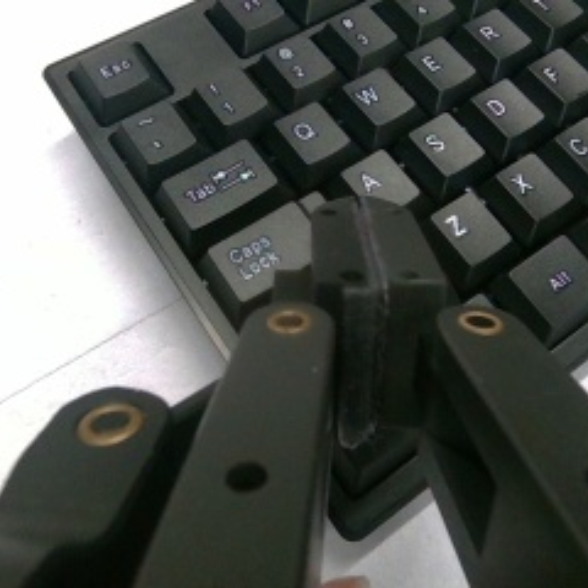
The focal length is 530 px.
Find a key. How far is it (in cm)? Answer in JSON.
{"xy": [118, 79], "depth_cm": 12.2}
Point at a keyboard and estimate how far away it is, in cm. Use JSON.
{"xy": [586, 133], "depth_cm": 12.3}
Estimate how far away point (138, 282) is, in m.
0.126
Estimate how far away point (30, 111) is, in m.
0.144
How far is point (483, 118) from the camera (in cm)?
12.3
